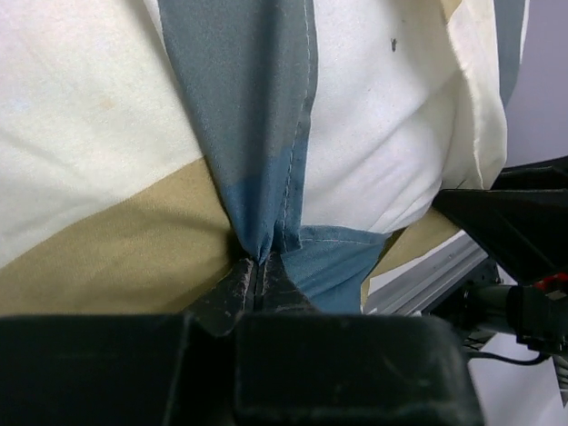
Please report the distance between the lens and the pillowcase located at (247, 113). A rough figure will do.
130 mm
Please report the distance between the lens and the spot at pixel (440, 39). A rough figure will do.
160 mm
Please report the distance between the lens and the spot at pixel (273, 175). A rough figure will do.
134 mm
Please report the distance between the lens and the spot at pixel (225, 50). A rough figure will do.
120 mm
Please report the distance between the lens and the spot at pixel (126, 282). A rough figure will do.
116 mm
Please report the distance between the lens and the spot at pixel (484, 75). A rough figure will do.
173 mm
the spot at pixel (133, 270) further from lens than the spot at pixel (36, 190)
yep
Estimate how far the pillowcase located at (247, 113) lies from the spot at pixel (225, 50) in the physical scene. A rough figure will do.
22 mm
